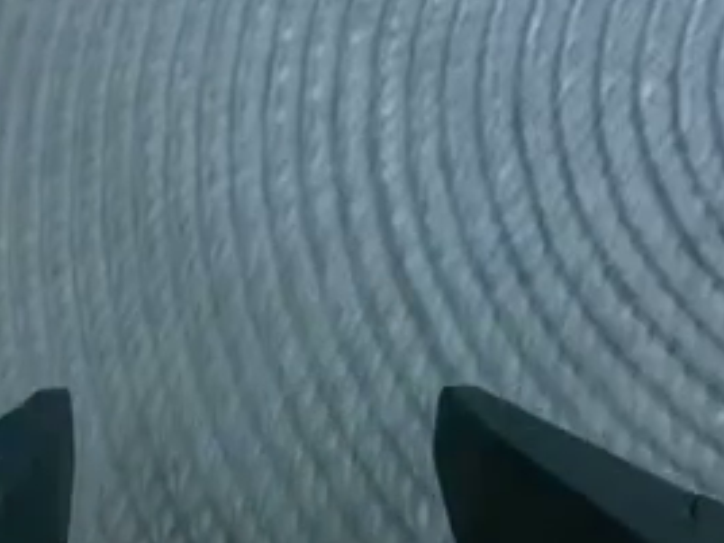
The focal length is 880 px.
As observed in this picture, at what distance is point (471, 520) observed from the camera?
0.099 meters

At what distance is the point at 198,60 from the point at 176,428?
61mm

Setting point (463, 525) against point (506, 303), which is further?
point (506, 303)

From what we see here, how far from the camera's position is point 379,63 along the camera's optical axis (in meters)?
0.144

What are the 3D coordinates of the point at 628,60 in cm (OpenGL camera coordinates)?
(3.9, 3.2, -14.4)

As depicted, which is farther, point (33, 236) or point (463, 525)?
point (33, 236)

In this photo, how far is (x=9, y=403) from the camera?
5.10 inches

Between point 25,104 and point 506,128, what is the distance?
0.080 metres

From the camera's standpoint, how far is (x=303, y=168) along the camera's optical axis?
139 mm

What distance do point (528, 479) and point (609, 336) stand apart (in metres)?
0.049

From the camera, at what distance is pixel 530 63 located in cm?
14.3

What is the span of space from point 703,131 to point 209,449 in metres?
0.086

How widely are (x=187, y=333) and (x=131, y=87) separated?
0.044m

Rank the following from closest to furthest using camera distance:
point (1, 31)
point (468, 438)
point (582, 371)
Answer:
1. point (468, 438)
2. point (582, 371)
3. point (1, 31)

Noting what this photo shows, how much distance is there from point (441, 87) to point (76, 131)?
0.060 meters

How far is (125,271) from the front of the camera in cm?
13.5

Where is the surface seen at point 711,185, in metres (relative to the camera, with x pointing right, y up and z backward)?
(0.049, 0.012, -0.137)

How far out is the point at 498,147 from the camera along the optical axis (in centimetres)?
14.0

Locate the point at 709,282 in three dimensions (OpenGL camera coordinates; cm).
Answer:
(4.7, -0.2, -13.4)

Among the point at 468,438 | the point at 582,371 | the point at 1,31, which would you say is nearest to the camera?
the point at 468,438

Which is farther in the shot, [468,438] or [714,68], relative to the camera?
[714,68]

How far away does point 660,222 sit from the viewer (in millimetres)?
136

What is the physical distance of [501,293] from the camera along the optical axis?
133mm
